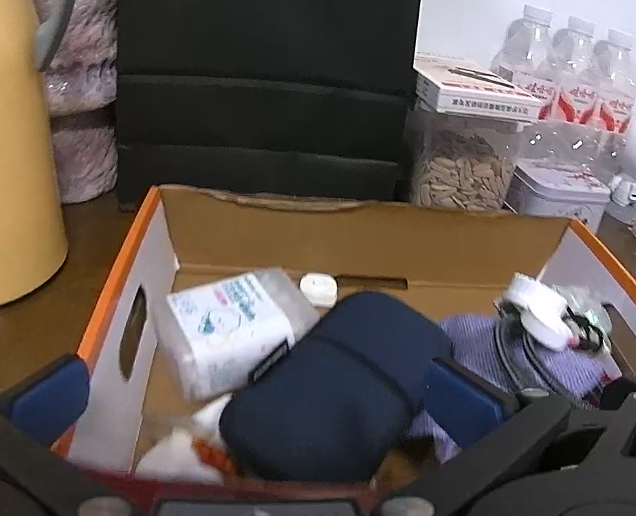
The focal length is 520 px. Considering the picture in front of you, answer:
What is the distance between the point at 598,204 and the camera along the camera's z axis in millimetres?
479

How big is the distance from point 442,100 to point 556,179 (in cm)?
18.1

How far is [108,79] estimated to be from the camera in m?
0.402

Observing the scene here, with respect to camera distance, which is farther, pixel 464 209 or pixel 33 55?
pixel 464 209

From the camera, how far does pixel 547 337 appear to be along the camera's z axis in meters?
0.243

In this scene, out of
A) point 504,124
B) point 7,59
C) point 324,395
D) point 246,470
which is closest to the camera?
point 246,470

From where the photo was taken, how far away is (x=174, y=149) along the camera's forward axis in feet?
1.408

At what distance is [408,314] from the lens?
11.20 inches

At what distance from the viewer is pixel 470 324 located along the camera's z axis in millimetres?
295

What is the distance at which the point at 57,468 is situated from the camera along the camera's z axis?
0.066 m

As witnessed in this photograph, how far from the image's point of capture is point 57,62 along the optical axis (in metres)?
0.360

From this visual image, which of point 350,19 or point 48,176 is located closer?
point 48,176

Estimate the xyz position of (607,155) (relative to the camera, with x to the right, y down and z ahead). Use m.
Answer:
(0.358, -0.119, 0.549)

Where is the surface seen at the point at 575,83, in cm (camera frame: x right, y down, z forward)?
(28.8, -18.6, 49.2)

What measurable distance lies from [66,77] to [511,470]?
42.4cm

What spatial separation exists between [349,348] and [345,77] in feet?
0.834

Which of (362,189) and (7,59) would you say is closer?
(7,59)

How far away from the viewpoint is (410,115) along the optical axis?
17.69 inches

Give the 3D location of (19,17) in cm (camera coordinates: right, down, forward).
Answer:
(-18.1, -14.9, 25.2)

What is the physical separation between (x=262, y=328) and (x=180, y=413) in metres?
0.064

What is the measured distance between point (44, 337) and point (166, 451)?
0.439 ft

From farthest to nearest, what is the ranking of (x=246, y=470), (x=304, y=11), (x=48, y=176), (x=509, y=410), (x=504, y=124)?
(x=504, y=124), (x=304, y=11), (x=48, y=176), (x=246, y=470), (x=509, y=410)

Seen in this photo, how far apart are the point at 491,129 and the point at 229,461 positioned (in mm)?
350
